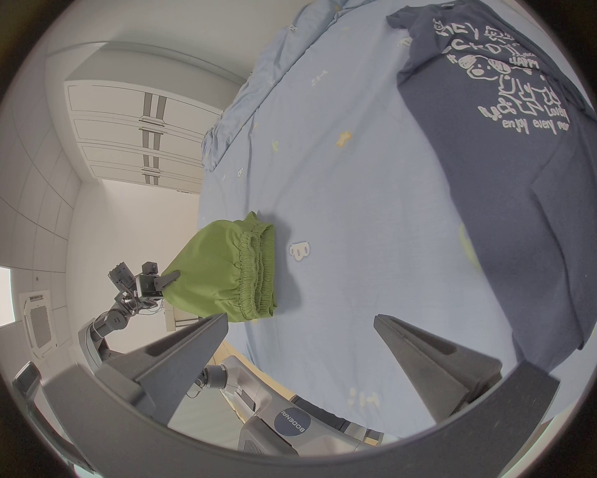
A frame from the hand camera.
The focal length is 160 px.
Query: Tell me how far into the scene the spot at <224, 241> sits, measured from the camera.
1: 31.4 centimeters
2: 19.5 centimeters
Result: 1
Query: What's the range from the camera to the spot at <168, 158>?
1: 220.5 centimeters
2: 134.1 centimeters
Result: 2
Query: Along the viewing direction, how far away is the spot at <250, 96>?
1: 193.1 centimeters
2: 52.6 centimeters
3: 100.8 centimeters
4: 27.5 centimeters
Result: 2
